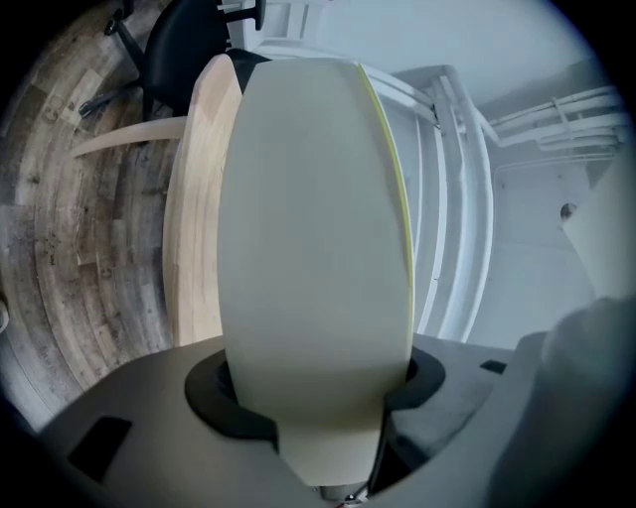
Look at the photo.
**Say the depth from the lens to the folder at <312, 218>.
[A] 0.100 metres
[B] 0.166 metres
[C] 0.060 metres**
C

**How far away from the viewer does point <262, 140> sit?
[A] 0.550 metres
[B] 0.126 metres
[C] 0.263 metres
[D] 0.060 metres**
D

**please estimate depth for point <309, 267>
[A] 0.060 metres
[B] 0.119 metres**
A

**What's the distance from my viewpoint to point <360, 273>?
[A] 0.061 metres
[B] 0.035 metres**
A

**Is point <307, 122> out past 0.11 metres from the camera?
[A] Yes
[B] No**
B

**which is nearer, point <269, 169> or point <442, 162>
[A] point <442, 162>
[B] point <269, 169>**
B

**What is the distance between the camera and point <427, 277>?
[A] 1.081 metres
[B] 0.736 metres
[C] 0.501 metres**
A

